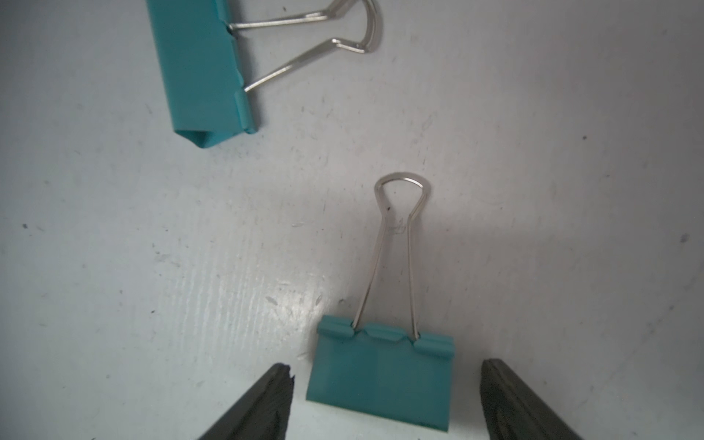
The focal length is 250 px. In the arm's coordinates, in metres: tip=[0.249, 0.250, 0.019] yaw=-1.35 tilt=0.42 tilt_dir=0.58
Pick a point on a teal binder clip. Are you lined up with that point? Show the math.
Teal binder clip: pixel (381, 377)
Where the gripper would land: (377, 370)
Offset right in the image ~ 0.002 m
Offset up in the image ~ 0.003 m
Image right, in the arm's axes = (cos(yaw), sin(yaw)) = (cos(-1.35), sin(-1.35)) = (0.219, -0.976)
Image up, in the arm's axes = (-sin(yaw), cos(yaw)) = (0.976, 0.219)
Move = offset right * image right + offset up * image up = 0.002 * (0.219, -0.976) + 0.003 * (0.976, 0.219) = (0.003, -0.001) m
New position = tip + move = (0.249, 0.250) + (0.003, -0.001) = (0.252, 0.249) m
Length of the move = sqrt(0.003**2 + (-0.001)**2) = 0.003 m
Lined up (within 0.02 m)? 0.003 < 0.02, so yes
